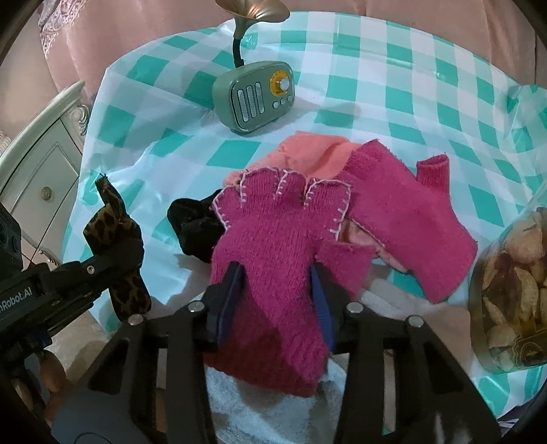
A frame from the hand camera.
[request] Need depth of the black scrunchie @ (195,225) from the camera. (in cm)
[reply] about 15.6 cm
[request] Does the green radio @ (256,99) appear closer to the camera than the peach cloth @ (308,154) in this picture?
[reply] nope
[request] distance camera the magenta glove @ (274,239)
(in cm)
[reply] about 12.8 cm
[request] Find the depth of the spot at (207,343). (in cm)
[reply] about 6.3 cm
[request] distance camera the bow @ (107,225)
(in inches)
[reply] about 3.6 in
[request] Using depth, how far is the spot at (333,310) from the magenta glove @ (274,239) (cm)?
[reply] about 6.2 cm
